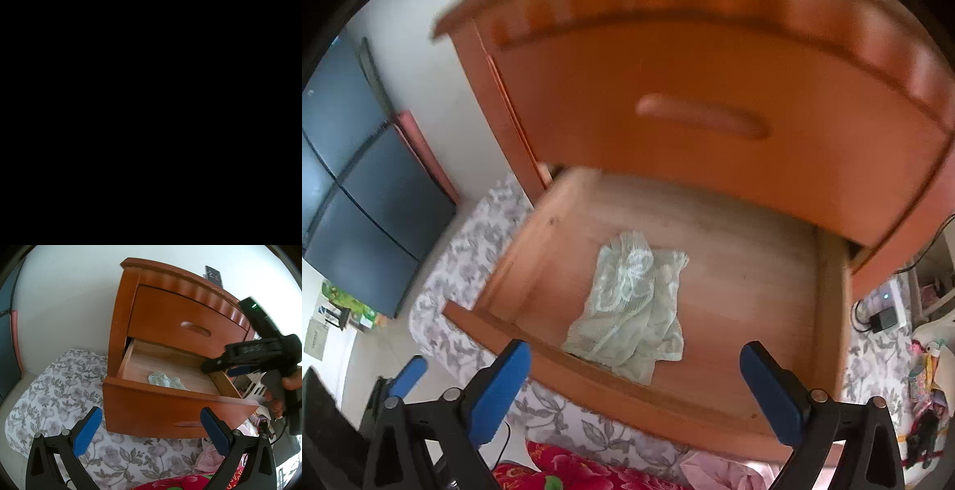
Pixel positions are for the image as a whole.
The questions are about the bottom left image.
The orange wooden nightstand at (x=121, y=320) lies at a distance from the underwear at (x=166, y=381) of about 20.6 cm.
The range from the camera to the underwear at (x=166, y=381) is 32.1 cm.
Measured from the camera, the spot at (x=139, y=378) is 33.1 cm away.
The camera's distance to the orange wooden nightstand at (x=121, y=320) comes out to 27.2 cm.
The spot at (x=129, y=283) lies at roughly 21.6 cm from the camera.
